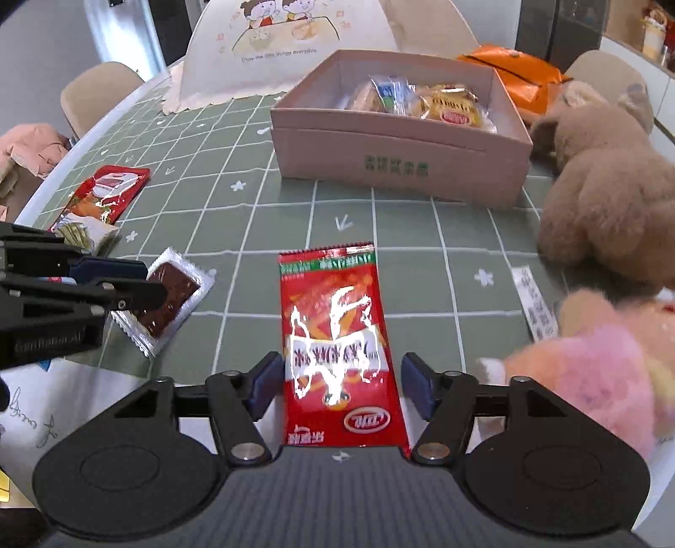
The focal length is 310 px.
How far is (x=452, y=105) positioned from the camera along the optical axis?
0.815 ft

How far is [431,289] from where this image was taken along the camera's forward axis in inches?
7.61

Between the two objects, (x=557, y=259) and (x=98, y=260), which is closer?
(x=98, y=260)

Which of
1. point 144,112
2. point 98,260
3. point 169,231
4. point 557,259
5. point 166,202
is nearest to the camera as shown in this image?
point 98,260

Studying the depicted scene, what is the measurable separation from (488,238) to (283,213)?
6.24 inches

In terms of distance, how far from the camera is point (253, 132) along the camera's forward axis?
12.72 inches

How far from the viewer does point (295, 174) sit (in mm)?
259

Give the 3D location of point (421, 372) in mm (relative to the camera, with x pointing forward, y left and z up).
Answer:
(109, -30, -32)

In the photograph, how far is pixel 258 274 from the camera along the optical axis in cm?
20.8

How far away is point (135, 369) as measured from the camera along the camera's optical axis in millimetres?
172

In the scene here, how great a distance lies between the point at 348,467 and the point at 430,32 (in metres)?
0.68

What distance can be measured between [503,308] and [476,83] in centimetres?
28.8

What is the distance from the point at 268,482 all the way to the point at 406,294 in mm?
158

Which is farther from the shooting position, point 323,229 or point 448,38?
point 448,38

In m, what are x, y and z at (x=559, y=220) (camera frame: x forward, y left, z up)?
(0.173, -0.149, 0.043)

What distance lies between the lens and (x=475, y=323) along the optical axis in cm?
17.8

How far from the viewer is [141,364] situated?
0.17 m

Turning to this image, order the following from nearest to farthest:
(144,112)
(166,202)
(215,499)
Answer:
(215,499) < (166,202) < (144,112)

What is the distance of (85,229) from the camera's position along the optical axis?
0.738 feet

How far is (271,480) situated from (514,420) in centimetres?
5.7

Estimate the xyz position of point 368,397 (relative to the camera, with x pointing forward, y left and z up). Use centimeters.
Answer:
(15.0, -1.4, -5.6)

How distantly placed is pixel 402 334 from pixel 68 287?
178 millimetres

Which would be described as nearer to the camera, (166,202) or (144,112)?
(166,202)
